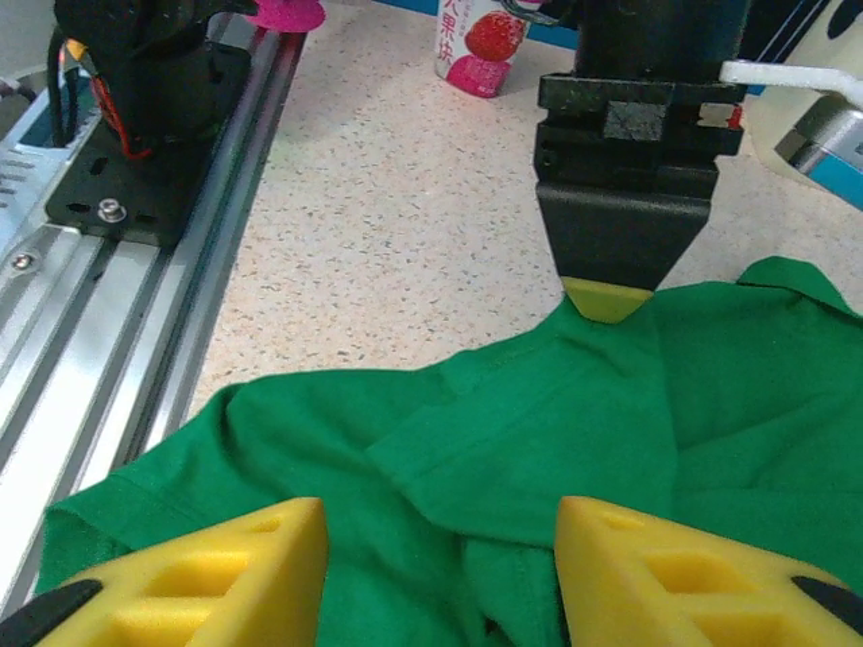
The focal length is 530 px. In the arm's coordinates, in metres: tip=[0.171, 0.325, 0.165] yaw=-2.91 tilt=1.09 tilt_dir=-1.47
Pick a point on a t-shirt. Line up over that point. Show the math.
T-shirt: at (540, 432)
Spot straight below the gripper: (354, 620)
Gap right in the picture ≈ 0.068 m
Gap up in the picture ≈ 0.067 m
Picture right, in the arm's axes = (cos(yaw), sin(yaw)) = (cos(-2.91), sin(-2.91)) = (-0.973, -0.230)
Picture up, in the arm's axes = (-sin(yaw), cos(yaw)) = (0.230, -0.973)
Move = gap right * picture right + gap up * picture up = 0.068 * (-0.973, -0.230) + 0.067 * (0.230, -0.973) = (-0.051, -0.081) m
New position = tip + move = (0.171, 0.325) + (-0.051, -0.081) = (0.120, 0.244) m
Length of the move = sqrt((-0.051)^2 + (-0.081)^2) = 0.096 m
Already lined up (within 0.02 m)? 0.096 >= 0.02, so no
